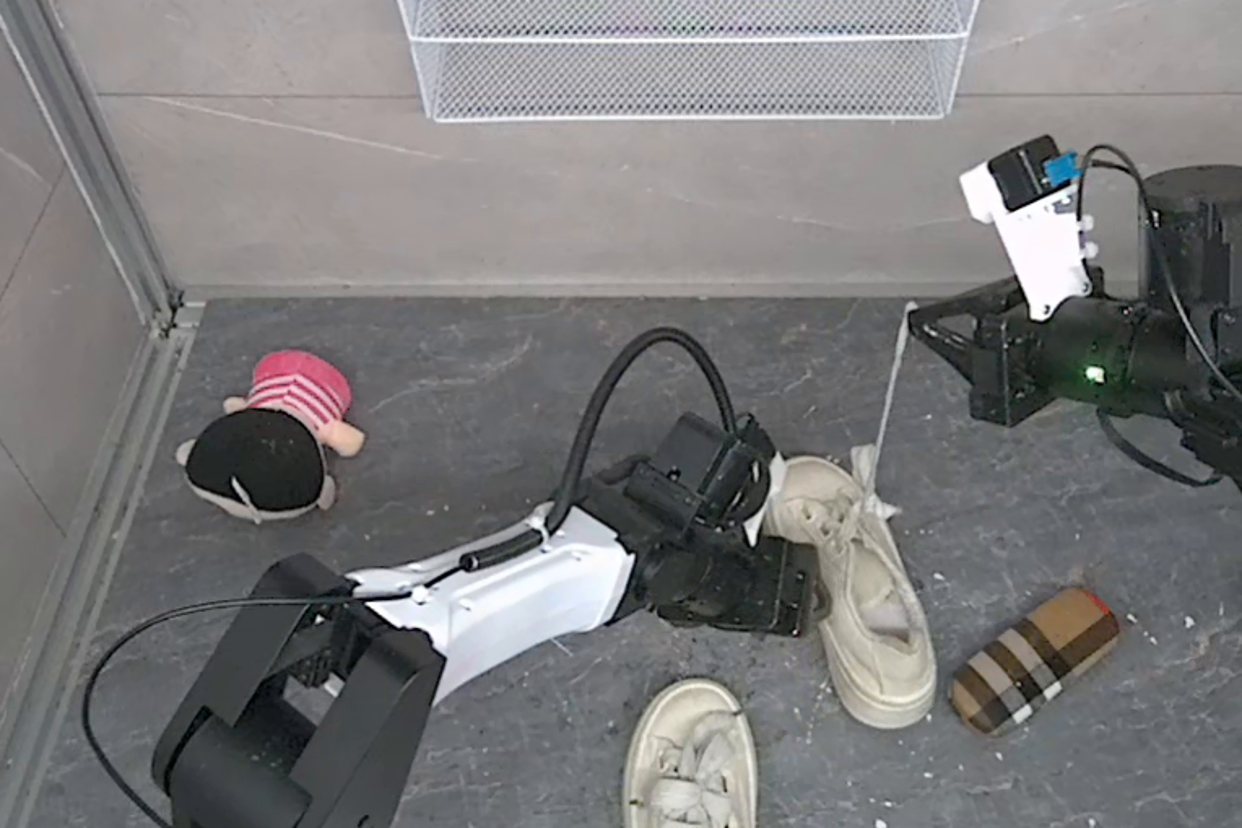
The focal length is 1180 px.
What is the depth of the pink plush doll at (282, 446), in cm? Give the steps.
Endpoints: (216, 511), (347, 380)
Actual size ~ 16.8 cm
Apparent size = sqrt((347 - 216)**2 + (511 - 380)**2) = 185 px
Depth = focal length * actual size / apparent size = 1180 * 16.8 / 185 = 107.2 cm
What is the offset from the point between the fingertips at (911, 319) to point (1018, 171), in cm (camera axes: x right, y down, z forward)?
3.4, -7.1, -11.2
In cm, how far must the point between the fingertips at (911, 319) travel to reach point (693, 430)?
15.3
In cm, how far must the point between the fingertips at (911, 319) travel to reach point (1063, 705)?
38.9
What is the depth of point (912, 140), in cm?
112.8
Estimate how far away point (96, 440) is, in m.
1.184
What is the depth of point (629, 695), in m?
0.949
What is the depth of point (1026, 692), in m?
0.922
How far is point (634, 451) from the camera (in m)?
1.112
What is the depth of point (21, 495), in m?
1.035
